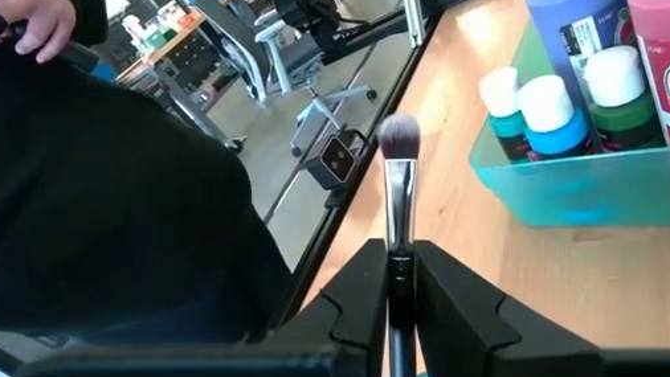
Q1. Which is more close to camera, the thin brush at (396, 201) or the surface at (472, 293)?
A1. the surface at (472, 293)

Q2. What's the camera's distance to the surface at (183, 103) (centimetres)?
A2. 347.4 cm

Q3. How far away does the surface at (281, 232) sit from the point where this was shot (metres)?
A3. 2.309 m

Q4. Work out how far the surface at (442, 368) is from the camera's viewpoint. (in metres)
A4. 0.081 m

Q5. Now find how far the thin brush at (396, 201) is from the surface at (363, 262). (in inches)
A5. 0.8 in

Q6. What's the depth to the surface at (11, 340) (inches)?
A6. 50.5 in

